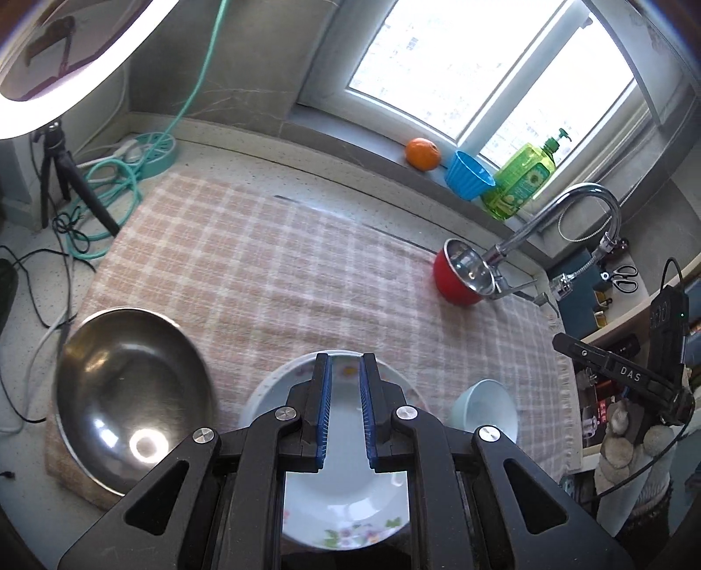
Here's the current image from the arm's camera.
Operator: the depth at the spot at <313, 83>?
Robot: 43.2 cm.
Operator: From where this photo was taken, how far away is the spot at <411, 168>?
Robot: 48.9 cm.
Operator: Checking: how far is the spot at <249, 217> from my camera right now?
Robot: 33.8 cm.
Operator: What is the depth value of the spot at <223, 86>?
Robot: 33.4 cm.
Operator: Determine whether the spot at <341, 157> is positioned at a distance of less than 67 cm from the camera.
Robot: Yes.
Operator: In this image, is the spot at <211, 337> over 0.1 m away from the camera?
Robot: Yes.
